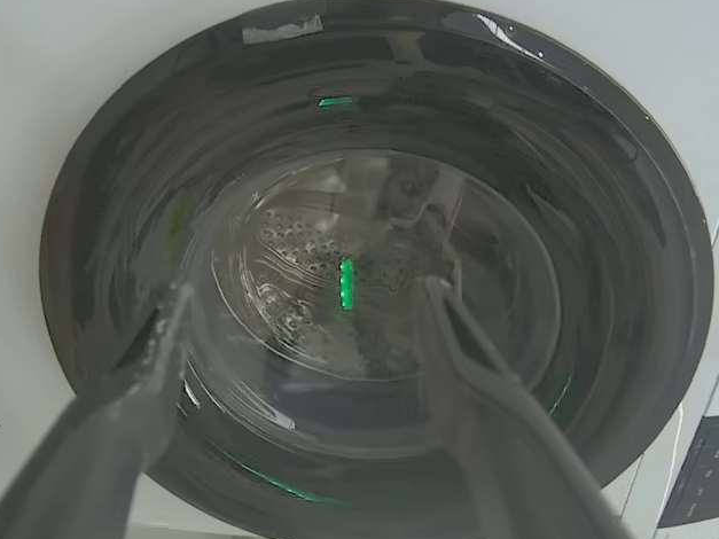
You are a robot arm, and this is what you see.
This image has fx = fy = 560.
- the surface at (263, 470) distance from viewpoint: 53 cm.
- the surface at (28, 409) depth: 55 cm.
- the surface at (12, 288) distance to camera: 47 cm.
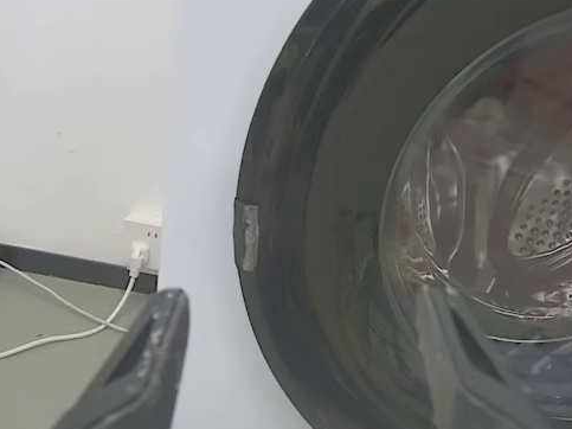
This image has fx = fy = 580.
- the surface at (117, 198) distance from viewpoint: 114 cm.
- the surface at (70, 126) depth: 109 cm.
- the surface at (304, 140) distance to camera: 37 cm.
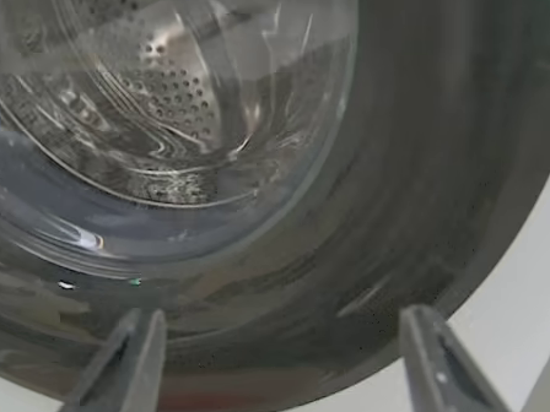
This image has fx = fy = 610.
- the surface at (82, 70) distance from viewpoint: 41 cm.
- the surface at (224, 326) depth: 38 cm.
- the surface at (222, 17) distance to camera: 37 cm.
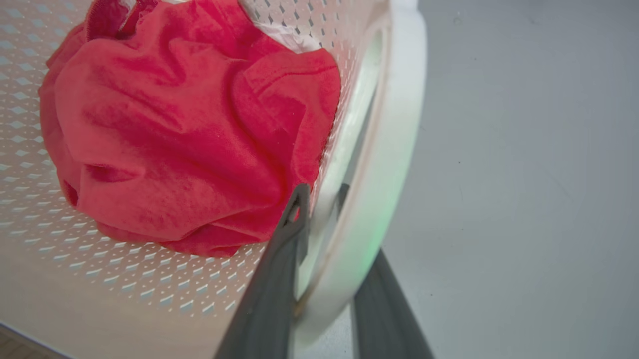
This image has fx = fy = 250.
- the surface at (426, 299) distance from viewpoint: 25 cm.
- the surface at (133, 141) depth: 19 cm.
- the surface at (549, 113) distance to camera: 24 cm.
